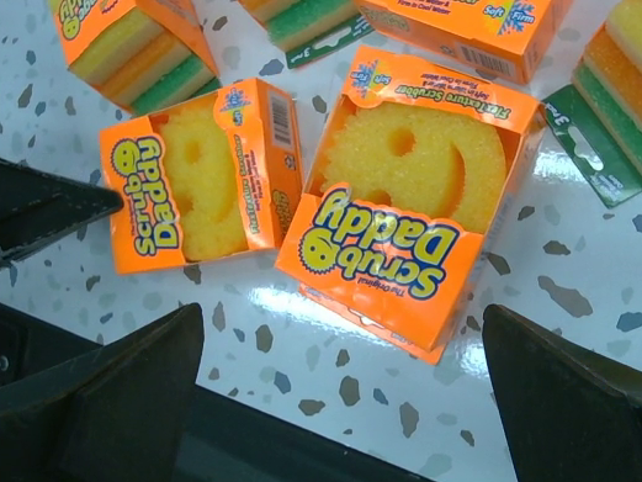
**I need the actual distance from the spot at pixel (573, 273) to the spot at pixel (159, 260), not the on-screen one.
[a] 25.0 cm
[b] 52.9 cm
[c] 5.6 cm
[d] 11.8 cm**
[a]

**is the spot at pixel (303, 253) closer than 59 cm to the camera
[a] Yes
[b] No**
[a]

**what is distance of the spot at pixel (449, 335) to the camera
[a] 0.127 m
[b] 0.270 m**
[b]

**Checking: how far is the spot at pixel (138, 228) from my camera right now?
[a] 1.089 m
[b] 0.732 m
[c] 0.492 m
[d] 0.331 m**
[d]

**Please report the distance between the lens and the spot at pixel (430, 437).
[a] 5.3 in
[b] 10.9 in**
[b]

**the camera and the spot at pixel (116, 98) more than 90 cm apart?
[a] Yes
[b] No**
[b]

